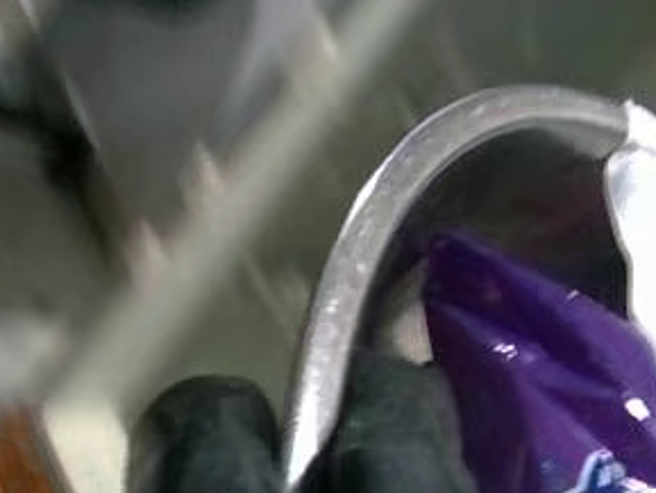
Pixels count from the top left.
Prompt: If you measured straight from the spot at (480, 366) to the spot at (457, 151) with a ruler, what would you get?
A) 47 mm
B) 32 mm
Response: B) 32 mm

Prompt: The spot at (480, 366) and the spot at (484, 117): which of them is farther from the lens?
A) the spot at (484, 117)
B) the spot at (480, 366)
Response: A) the spot at (484, 117)

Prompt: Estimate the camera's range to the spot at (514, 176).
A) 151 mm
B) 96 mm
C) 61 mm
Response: A) 151 mm

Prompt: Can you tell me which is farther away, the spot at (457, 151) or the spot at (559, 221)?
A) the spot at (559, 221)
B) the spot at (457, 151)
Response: A) the spot at (559, 221)

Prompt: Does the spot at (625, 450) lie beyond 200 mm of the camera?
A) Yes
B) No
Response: B) No

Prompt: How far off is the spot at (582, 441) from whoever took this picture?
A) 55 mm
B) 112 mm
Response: B) 112 mm

